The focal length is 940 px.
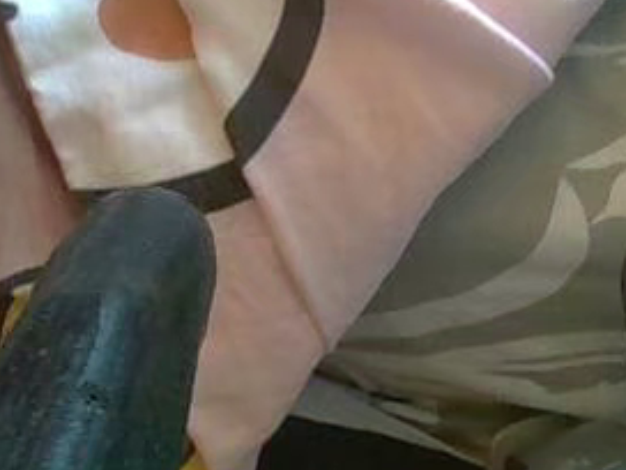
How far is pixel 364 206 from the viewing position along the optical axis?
0.23m

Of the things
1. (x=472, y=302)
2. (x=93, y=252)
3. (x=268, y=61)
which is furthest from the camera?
(x=472, y=302)

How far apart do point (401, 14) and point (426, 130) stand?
28 millimetres

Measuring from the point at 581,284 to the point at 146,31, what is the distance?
0.14 m

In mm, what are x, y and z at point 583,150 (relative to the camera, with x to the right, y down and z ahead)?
(75, -23, 256)

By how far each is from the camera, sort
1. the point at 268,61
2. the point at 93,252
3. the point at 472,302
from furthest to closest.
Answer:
the point at 472,302, the point at 268,61, the point at 93,252

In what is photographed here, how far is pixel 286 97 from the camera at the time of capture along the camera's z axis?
22.3cm

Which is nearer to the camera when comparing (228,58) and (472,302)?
(228,58)

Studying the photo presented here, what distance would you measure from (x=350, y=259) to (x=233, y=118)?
0.04m

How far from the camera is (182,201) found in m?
0.10

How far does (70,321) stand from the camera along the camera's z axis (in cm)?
7.1

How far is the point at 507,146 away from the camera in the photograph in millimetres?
255

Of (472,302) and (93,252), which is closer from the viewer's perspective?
(93,252)

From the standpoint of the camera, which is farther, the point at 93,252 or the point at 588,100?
the point at 588,100

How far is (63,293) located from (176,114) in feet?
0.51

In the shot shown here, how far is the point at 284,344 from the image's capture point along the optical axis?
0.24 metres

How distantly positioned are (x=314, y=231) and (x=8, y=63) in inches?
3.58

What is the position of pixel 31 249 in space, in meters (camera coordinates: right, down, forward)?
(-0.073, 0.004, 0.244)

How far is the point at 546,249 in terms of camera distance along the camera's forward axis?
26.6 centimetres

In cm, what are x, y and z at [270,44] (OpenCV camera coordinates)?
(-1.1, -4.6, 22.3)

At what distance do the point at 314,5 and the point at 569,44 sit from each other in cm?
6.5

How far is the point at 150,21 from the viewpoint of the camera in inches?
9.12

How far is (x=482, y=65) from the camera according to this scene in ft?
0.72
